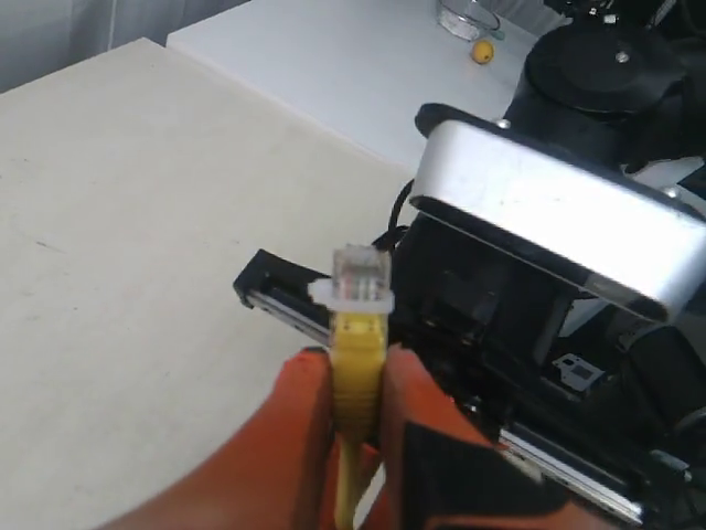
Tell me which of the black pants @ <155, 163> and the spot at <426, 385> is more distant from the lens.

No black pants in view, so I can't say.

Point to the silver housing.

<552, 216>

